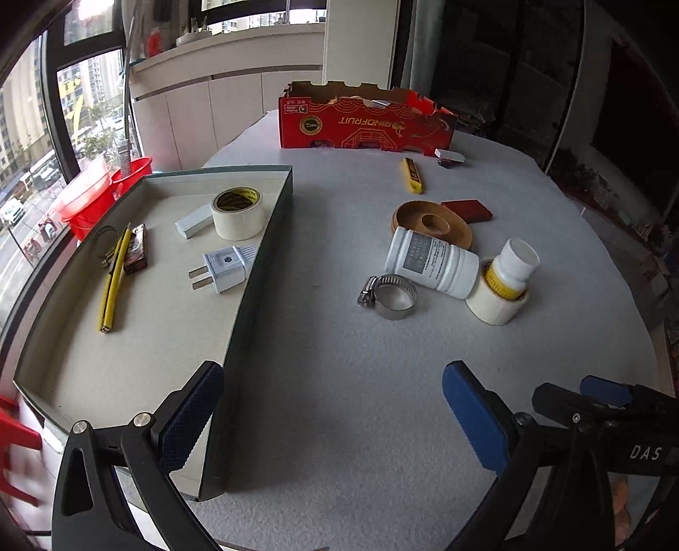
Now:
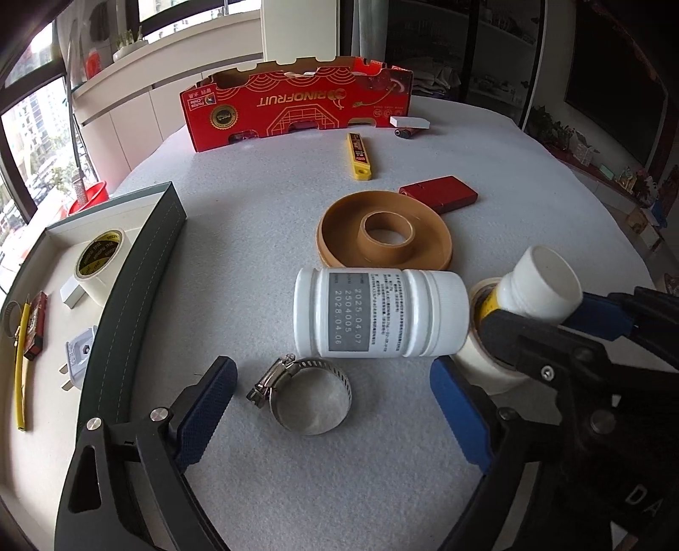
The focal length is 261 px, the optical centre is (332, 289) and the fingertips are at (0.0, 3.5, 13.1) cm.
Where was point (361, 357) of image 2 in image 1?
[417, 282]
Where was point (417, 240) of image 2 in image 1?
[450, 234]
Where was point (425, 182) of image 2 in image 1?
[458, 201]
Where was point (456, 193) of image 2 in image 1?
[478, 211]
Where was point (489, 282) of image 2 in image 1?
[490, 258]
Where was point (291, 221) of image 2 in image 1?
[369, 210]
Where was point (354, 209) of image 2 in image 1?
[415, 209]
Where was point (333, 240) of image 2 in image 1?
[402, 224]
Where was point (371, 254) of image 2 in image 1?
[426, 233]
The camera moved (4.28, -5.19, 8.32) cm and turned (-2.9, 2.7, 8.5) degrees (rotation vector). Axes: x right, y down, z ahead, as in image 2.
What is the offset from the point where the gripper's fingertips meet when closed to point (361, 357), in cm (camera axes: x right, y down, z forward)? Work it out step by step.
In image 1: (417, 282)
Lens distortion: small
With the camera's turn undone = (417, 282) rotated by (2.9, -2.7, -8.5) degrees = (401, 258)
Shift in y = 258 - 357 = -99 px
Pixels from centre = 258 - 289 = -31 px
Depth = (focal length * move down - pixels from centre * move ahead) / shift = (261 * (-5.19) - (-31) * 8.32) / (-99) = (-1354.59 - (-257.92)) / (-99) = -1096.67 / (-99) = 11.1 cm
Right of the camera = (x - centre x) * depth / focal length = (361 - 332) * 11.1 / 261 = 1.2 cm
Down from the camera = (y - centre y) * depth / focal length = (357 - 289) * 11.1 / 261 = 2.9 cm
Offset = (right, down, depth) - fingertips = (1.2, 2.9, 11.1) - (0.0, 3.5, 13.1) = (1.2, -0.6, -2.0) cm
Between the fingers? maybe
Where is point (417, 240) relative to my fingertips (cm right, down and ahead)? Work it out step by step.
In image 1: (450, 234)
Lens distortion: too large to triangulate
Depth by eye: about 15.3 cm
Right of the camera: about 5.2 cm
Down from the camera: about -3.0 cm
Offset = (right, down, depth) - fingertips = (5.2, -3.0, 15.3) - (0.0, 3.5, 13.1) = (5.2, -6.5, 2.2) cm
Between the fingers? no
